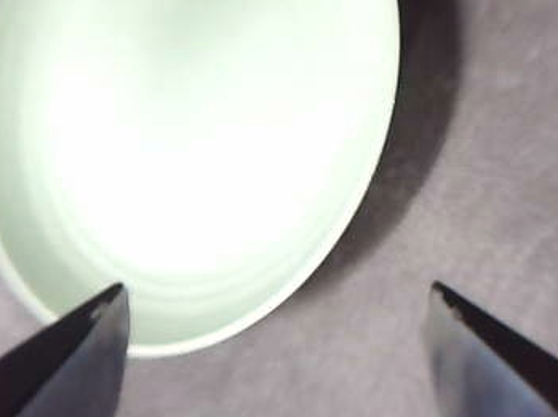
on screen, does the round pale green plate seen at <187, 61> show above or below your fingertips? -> In the image, the round pale green plate seen at <187, 61> is above the fingertips.
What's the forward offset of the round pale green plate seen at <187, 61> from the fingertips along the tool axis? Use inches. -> Still 6.7 inches.
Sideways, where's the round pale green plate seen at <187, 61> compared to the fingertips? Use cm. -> 3.7 centimeters left, more or less.
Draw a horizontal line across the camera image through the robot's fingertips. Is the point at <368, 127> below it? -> No.
